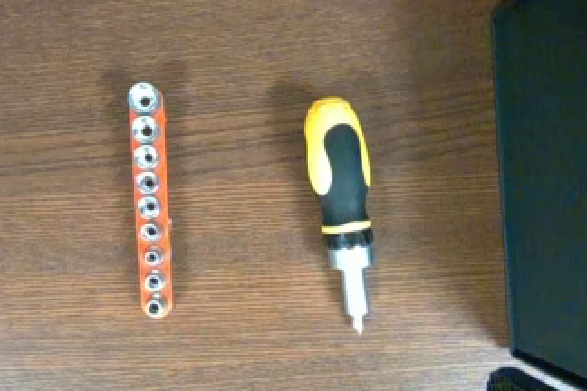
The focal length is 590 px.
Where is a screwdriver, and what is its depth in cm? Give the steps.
Location: (337, 145)
Endpoints: (331, 97), (354, 326)
Span in the image = √((354 - 331)² + (326 - 97)²) = 230 px
Actual span ≈ 11.8 cm
Depth = focal length × actual span / span in the image = 590 × 11.8 / 230 = 30.3 cm
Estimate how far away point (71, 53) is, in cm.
32.3
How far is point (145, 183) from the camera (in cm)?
30.5
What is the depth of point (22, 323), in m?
0.32
